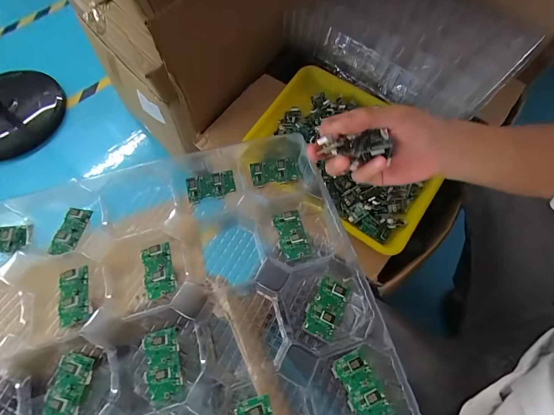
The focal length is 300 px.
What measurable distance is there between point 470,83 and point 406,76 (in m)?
0.121

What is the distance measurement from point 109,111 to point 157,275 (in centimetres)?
95.2

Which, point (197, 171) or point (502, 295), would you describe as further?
point (502, 295)

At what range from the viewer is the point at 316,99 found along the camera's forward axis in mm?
570

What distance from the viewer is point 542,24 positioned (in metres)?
0.591

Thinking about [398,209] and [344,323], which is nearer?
[344,323]

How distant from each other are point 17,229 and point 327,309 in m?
0.345

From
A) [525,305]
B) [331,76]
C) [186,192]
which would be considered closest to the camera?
[186,192]

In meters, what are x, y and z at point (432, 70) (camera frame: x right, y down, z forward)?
(0.282, -0.248, 0.538)

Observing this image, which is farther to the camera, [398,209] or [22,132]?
[22,132]

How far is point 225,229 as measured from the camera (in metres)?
0.338

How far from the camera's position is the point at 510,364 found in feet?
1.196

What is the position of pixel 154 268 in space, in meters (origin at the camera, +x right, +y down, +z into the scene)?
(-0.127, 0.064, 0.308)

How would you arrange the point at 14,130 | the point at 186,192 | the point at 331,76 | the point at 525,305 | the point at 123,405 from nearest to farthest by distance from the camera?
the point at 123,405, the point at 186,192, the point at 525,305, the point at 331,76, the point at 14,130

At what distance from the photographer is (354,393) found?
265 millimetres

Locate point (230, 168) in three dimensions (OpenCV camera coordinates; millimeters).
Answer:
(-57, -48, 362)

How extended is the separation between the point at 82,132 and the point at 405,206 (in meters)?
1.129

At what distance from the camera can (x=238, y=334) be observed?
0.958 ft

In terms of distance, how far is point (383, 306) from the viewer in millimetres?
475

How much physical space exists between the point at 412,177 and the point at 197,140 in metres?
0.412

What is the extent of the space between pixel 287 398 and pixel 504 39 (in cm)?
75.2

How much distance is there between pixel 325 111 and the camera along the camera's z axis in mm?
553

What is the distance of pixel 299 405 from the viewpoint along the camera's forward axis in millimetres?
267
